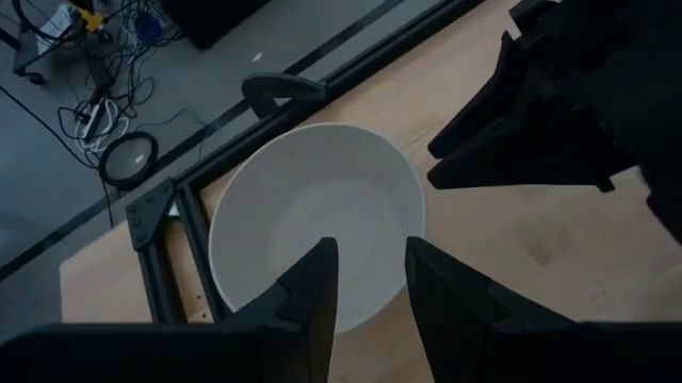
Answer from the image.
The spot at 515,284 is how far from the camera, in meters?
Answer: The depth is 0.255 m.
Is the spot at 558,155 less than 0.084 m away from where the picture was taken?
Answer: no
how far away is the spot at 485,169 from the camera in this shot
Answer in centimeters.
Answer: Somewhere near 16.8 cm.
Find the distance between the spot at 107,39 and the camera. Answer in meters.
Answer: It's 2.083 m away.
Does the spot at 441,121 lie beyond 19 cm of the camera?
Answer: yes
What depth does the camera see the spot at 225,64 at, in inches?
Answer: That's 67.2 in.
